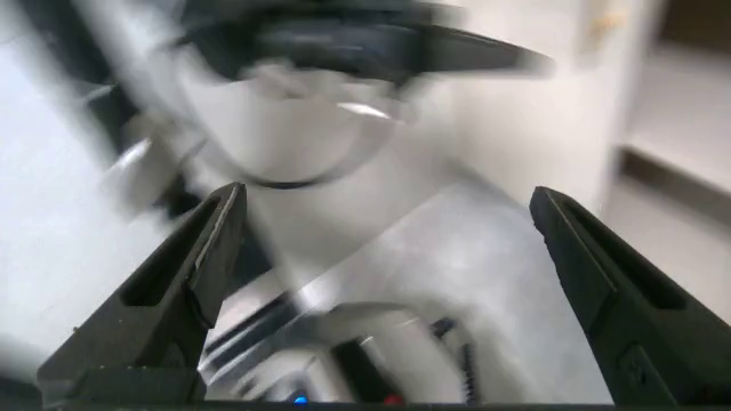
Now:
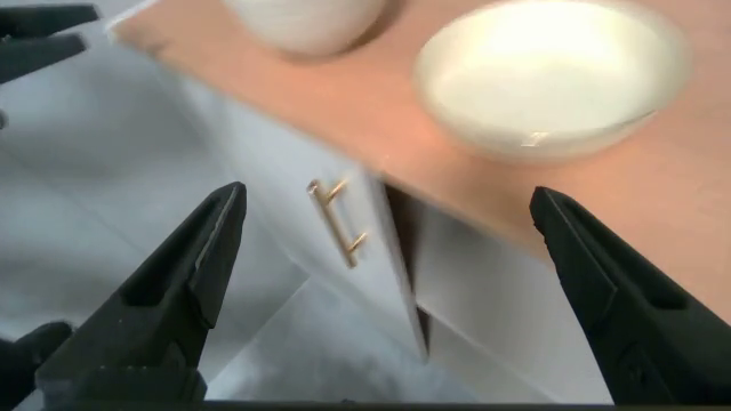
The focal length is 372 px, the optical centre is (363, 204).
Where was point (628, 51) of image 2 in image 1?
out of view
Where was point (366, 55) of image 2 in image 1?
out of view
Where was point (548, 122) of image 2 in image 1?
out of view
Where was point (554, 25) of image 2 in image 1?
out of view
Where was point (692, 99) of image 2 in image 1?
out of view
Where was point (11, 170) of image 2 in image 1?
out of view
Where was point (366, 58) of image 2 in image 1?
out of view
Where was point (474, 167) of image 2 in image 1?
out of view
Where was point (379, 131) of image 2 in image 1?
out of view
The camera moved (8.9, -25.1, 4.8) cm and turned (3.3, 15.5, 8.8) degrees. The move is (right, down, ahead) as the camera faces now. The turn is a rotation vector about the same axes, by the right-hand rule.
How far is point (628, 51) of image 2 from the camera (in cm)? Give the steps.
Same point in image 1: out of view, so can't triangulate
Estimated depth: about 23.1 cm
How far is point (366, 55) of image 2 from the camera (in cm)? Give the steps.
Same point in image 1: out of view, so can't triangulate
Estimated depth: about 32.5 cm
